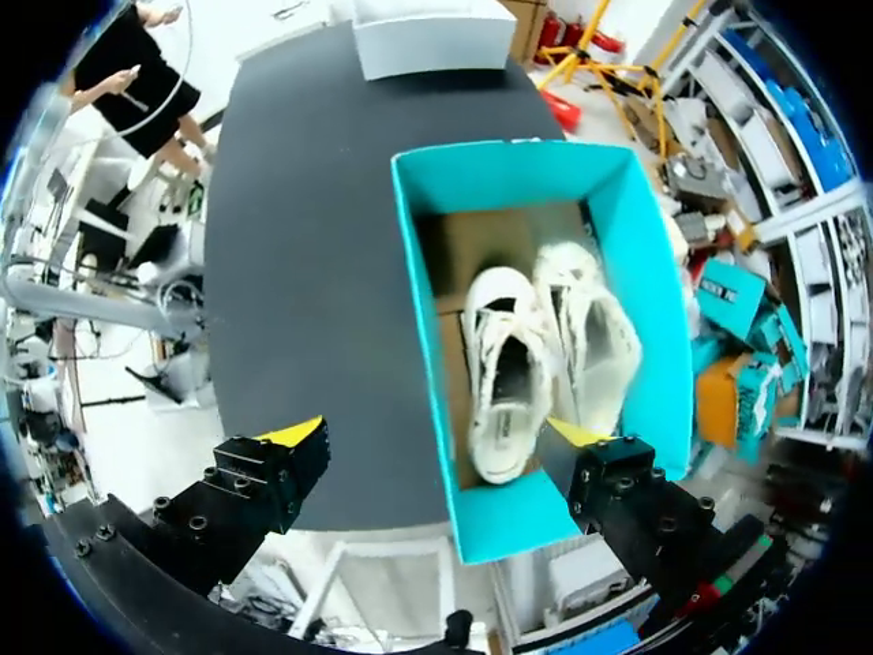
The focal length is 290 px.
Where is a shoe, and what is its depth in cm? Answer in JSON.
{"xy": [505, 321], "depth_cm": 30.1}
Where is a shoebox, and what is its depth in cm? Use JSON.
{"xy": [483, 204], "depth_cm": 36.2}
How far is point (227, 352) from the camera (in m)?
0.369
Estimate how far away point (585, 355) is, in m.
0.303
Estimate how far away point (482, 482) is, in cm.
35.4
